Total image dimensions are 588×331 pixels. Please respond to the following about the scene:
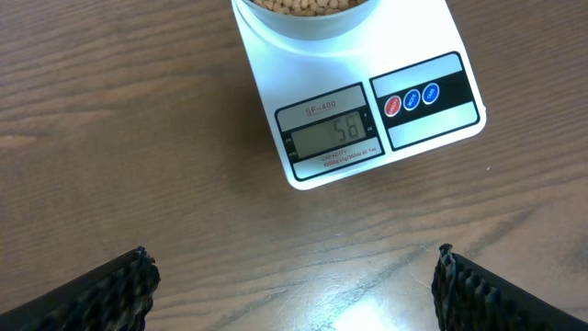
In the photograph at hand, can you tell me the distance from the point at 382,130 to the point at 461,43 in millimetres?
84

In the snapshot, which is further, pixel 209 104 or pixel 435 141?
pixel 209 104

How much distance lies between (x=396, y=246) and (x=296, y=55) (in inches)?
6.30

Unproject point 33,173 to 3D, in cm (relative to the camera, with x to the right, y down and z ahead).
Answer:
(-22.2, 0.6, 24.9)

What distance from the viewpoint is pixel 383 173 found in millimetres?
229

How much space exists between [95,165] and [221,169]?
0.108 m

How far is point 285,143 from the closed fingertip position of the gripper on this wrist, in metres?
0.133

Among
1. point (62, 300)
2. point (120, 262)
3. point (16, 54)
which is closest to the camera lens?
point (62, 300)

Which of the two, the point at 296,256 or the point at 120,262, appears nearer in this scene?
the point at 120,262

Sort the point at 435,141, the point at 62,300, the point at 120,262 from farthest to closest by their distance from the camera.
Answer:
the point at 435,141
the point at 120,262
the point at 62,300

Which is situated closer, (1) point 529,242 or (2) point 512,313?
(2) point 512,313

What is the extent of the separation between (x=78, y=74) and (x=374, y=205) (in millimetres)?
273

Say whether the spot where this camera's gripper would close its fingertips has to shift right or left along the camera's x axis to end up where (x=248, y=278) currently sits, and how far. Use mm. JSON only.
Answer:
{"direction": "left", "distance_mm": 36}

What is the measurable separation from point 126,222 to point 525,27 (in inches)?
13.97

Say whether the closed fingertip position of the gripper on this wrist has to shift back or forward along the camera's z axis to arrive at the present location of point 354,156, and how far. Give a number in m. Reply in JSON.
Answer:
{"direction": "forward", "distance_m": 0.122}

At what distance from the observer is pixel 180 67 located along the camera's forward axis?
250 millimetres

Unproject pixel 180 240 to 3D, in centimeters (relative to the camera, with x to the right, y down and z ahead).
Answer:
(-9.1, 5.8, 23.4)

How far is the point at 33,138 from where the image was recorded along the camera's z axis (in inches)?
9.93

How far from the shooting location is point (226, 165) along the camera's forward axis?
0.782 feet

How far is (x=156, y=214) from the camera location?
238 mm

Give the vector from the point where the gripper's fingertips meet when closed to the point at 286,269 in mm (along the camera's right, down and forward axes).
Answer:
(-7, 45, 131)

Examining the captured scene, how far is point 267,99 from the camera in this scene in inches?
8.62

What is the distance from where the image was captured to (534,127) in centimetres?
22.5

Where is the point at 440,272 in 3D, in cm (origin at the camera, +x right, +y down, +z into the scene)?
(4.8, 3.5, 9.9)

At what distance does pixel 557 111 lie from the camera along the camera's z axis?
0.225 m

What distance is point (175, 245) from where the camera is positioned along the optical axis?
0.234 meters

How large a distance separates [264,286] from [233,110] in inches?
5.51
